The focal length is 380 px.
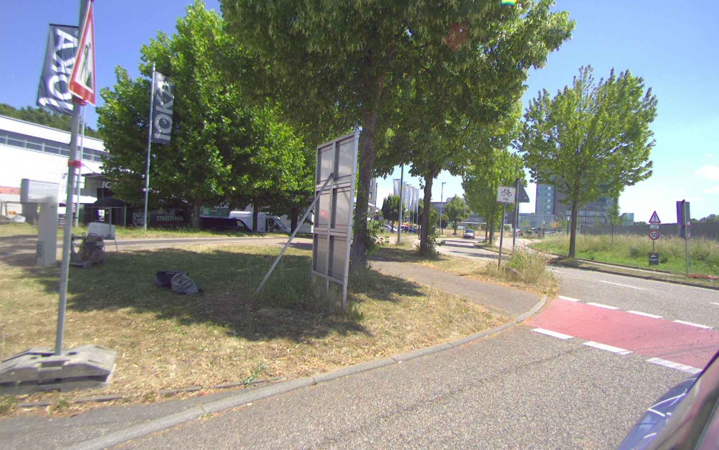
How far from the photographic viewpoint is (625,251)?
1129 inches

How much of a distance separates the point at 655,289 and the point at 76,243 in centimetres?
1318

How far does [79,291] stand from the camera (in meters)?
5.64

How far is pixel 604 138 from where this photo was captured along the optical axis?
19937 millimetres

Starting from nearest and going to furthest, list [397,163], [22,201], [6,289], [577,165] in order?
[6,289] < [22,201] < [397,163] < [577,165]

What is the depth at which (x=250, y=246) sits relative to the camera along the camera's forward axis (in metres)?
12.6

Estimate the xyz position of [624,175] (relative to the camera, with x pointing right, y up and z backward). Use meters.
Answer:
(12.37, 2.23, -18.25)

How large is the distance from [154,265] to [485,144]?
11305mm

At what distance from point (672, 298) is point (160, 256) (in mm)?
11584

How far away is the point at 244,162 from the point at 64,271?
36.6ft

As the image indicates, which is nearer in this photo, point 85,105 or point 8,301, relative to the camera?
point 85,105

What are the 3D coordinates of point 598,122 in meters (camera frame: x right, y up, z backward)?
(10.73, 4.43, -17.49)

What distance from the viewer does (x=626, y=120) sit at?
17747mm

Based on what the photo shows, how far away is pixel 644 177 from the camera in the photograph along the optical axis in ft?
58.5

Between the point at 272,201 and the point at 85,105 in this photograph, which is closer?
the point at 85,105

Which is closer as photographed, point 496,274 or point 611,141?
point 496,274

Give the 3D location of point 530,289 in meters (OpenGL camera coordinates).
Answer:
(3.89, -1.40, -8.89)

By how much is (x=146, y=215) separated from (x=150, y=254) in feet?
25.1

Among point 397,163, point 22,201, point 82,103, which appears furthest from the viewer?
point 397,163

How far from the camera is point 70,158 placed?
3735 centimetres

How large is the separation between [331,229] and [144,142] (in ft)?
51.2

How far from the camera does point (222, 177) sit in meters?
16.6

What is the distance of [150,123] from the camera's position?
15.9 meters
